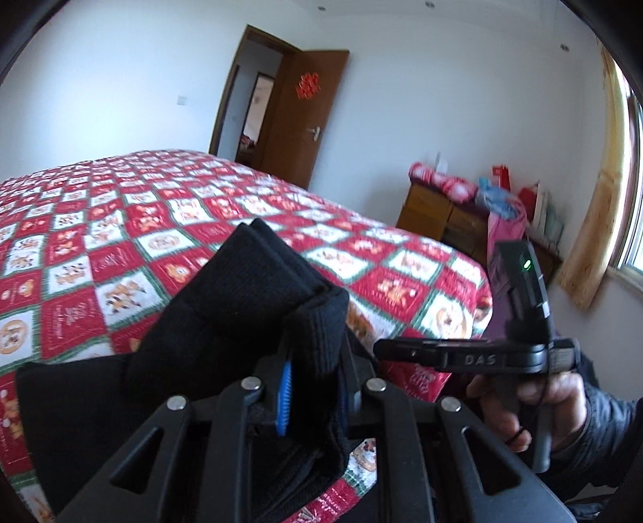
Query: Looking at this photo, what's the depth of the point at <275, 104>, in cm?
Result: 250 cm
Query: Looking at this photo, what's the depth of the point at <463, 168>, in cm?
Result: 159 cm
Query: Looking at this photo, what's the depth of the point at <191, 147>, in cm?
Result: 204 cm
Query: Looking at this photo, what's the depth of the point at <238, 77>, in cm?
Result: 306 cm
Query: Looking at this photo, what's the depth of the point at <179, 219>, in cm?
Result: 42 cm
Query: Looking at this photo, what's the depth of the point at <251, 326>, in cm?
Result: 12 cm
